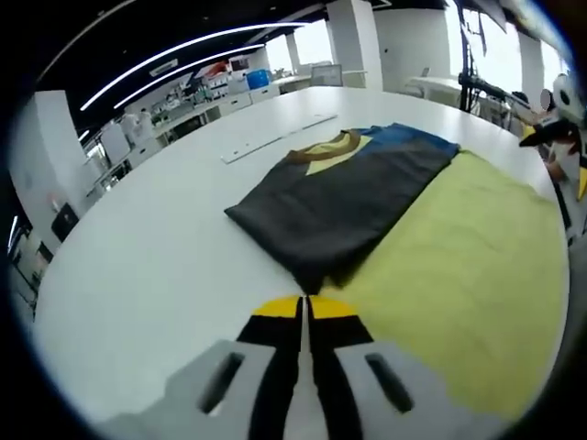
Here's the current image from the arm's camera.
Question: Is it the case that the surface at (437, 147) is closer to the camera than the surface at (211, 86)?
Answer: yes

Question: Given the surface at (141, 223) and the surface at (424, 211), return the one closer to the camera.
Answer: the surface at (424, 211)

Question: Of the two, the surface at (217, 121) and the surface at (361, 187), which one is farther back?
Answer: the surface at (217, 121)

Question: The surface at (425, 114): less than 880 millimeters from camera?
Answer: yes

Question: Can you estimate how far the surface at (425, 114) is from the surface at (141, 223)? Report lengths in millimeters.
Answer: 717 millimeters

